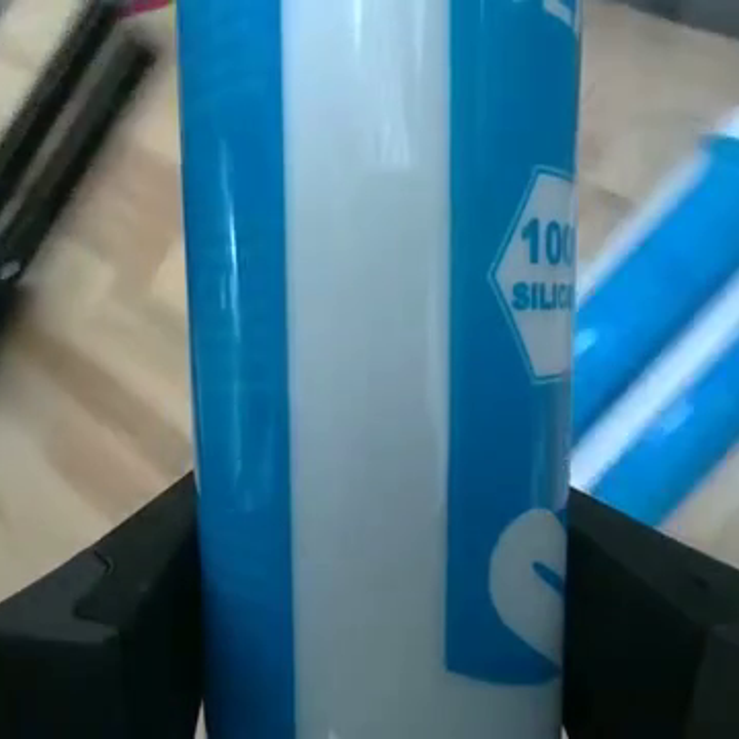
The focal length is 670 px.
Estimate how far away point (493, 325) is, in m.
0.068
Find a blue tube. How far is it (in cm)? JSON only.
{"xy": [725, 198], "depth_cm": 27.1}
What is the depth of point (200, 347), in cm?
7.5
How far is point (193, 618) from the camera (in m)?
0.080
